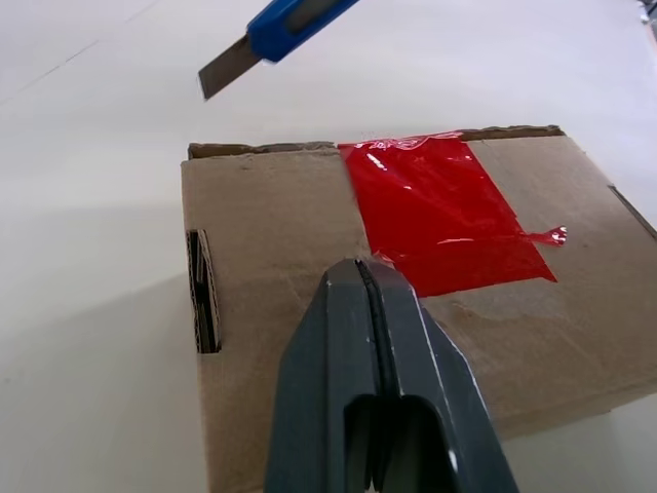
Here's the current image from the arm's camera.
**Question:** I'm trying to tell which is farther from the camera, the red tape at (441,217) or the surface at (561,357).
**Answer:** The red tape at (441,217).

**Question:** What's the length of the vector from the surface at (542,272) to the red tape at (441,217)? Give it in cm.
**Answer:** 3.1 cm.

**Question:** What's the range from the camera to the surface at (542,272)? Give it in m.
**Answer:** 0.110 m.

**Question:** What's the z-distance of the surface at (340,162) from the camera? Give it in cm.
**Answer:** 12.7 cm.

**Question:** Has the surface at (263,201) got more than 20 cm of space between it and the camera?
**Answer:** No.

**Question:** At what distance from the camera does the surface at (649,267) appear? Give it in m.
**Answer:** 0.115 m.

